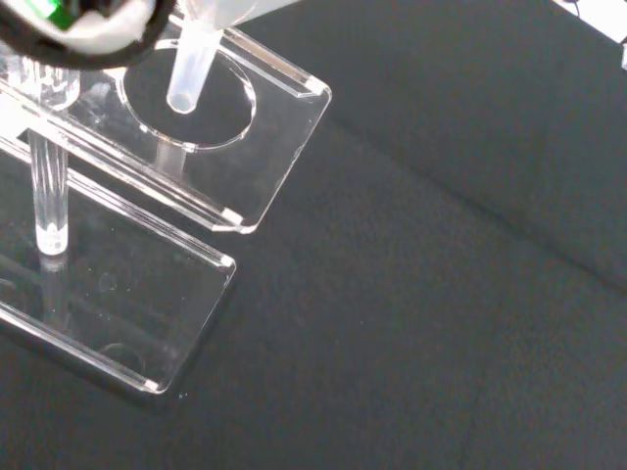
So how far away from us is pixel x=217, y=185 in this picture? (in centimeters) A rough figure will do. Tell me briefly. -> Pixel x=217, y=185 sits 20 centimeters from the camera.
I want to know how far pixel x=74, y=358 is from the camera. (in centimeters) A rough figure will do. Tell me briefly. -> Along the camera's viewing axis, pixel x=74, y=358 is 33 centimeters out.
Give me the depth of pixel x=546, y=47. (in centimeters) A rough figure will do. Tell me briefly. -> Pixel x=546, y=47 has a depth from the camera of 64 centimeters.
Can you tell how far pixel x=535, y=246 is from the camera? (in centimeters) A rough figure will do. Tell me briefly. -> The camera sees pixel x=535, y=246 at a depth of 50 centimeters.
